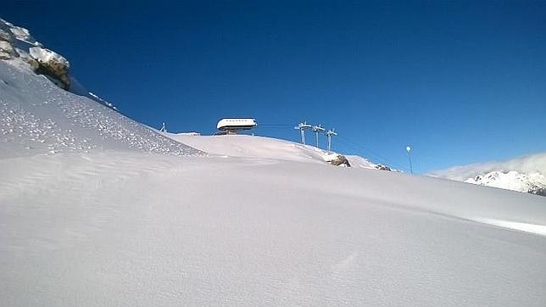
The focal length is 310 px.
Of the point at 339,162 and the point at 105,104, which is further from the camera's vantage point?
the point at 339,162

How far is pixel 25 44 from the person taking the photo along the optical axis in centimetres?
2081

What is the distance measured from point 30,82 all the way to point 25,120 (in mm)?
6050

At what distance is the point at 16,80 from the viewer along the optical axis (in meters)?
16.0

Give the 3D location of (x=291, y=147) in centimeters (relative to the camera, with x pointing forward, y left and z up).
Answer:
(3606, -210, 63)

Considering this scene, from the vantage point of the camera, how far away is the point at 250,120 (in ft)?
159

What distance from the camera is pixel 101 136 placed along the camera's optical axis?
13.9m

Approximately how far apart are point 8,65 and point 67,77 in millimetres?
3854

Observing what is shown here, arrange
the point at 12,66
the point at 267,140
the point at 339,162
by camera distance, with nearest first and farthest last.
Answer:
1. the point at 12,66
2. the point at 339,162
3. the point at 267,140

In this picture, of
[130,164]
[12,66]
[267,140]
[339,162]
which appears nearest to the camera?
[130,164]

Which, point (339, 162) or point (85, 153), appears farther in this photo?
point (339, 162)

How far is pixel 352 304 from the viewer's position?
2285 mm

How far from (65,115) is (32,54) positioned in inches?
346

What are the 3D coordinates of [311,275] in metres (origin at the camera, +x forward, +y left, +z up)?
(2.73, -0.34, -1.06)

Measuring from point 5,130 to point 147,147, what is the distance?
5.67 metres

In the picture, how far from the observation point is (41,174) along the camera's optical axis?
6.86 m

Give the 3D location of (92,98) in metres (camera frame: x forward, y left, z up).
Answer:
(22.72, 13.06, 3.96)

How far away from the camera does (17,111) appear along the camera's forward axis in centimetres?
1279

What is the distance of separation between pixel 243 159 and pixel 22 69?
14.3 meters

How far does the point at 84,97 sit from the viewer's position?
787 inches

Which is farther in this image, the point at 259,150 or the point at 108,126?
the point at 259,150

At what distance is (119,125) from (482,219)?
17.3 meters

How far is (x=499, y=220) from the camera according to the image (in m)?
6.19
